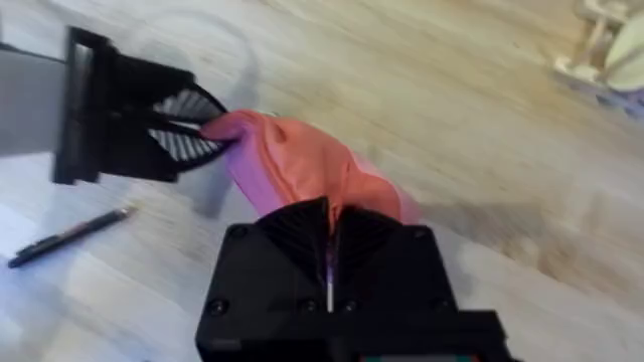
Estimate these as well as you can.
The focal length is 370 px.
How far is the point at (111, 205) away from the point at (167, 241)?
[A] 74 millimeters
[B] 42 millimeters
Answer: A
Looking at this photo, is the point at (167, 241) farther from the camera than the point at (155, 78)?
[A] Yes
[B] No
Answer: A
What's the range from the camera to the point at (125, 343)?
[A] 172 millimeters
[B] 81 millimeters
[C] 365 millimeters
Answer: C
